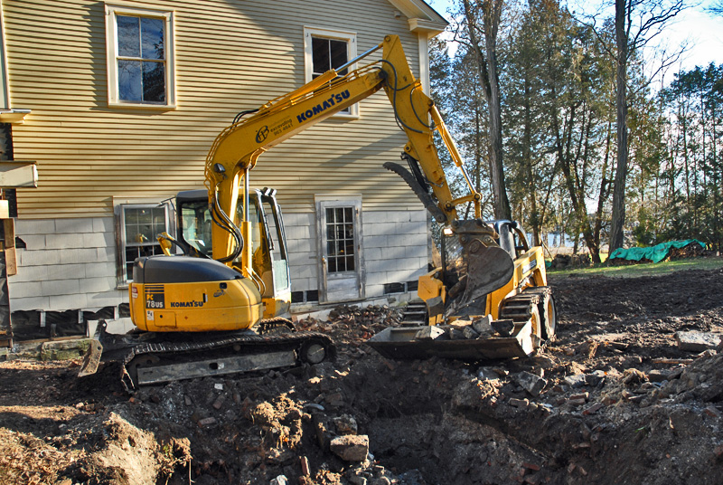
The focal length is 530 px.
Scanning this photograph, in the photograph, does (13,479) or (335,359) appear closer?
(13,479)

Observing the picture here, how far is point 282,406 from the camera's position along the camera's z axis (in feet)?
18.1

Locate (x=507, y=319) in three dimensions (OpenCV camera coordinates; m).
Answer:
(1.71, 0.91, 6.28)

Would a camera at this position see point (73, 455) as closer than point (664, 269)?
Yes

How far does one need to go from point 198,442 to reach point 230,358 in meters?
1.28

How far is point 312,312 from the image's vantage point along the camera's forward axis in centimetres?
1088

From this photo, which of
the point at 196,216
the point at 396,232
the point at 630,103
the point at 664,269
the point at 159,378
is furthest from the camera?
the point at 630,103

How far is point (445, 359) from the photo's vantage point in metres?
6.38

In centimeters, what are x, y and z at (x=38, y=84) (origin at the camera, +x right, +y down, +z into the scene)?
(-551, -269, 911)

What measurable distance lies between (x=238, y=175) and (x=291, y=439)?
335 centimetres

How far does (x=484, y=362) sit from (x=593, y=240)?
20.2m

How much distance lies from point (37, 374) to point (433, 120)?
6277mm

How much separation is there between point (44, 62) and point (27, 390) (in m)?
5.74

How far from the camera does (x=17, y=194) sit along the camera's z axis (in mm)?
8836

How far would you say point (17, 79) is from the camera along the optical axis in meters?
8.98

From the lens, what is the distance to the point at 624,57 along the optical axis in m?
20.8

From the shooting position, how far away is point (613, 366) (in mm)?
6121

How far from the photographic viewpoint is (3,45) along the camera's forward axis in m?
8.82

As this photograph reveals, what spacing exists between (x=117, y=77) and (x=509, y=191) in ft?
64.2

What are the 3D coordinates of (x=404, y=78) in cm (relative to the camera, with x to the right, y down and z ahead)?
(53, -203, 662)

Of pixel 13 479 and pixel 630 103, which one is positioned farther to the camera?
pixel 630 103

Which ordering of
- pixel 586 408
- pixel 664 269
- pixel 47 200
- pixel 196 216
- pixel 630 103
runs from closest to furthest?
pixel 586 408 < pixel 196 216 < pixel 47 200 < pixel 664 269 < pixel 630 103

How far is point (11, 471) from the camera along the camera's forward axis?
4.08m
